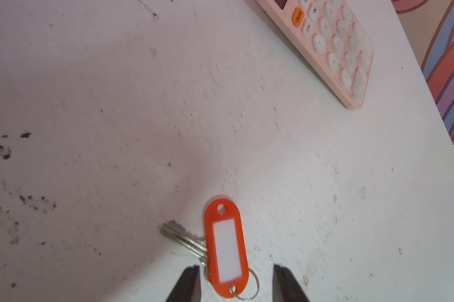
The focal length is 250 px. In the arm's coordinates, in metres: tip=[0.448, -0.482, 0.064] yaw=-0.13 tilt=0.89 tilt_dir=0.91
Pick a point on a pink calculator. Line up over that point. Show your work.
Pink calculator: pixel (321, 19)
Where the gripper would land: (190, 262)
Gap right in the image: about 0.103 m
Gap up in the image: about 0.175 m
Image right, in the arm's axes = (cos(yaw), sin(yaw)) = (cos(-0.13), sin(-0.13)) = (0.992, -0.130)
Image up, in the arm's axes = (-sin(yaw), cos(yaw)) = (0.130, 0.992)
Move = gap right * image right + gap up * image up = 0.103 * (0.992, -0.130) + 0.175 * (0.130, 0.992) = (0.125, 0.160) m
New position = tip + move = (0.448, -0.482) + (0.125, 0.160) = (0.573, -0.322) m
Length of the move = sqrt(0.125^2 + 0.160^2) = 0.203 m
Already lined up (within 0.02 m)? 0.203 >= 0.02, so no
